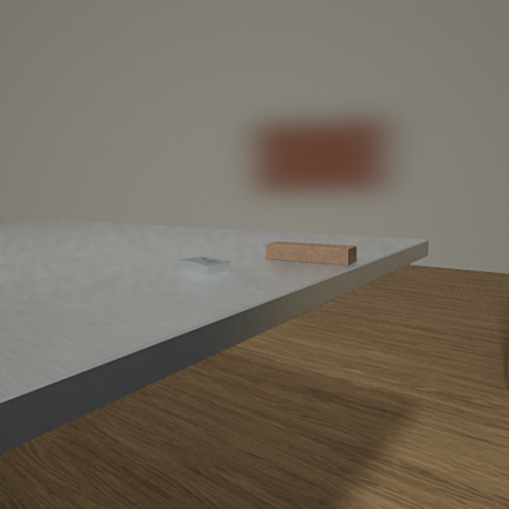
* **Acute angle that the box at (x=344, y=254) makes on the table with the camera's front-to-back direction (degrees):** 57
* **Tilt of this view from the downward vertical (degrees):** 81
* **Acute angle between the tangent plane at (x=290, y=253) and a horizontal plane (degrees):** 90
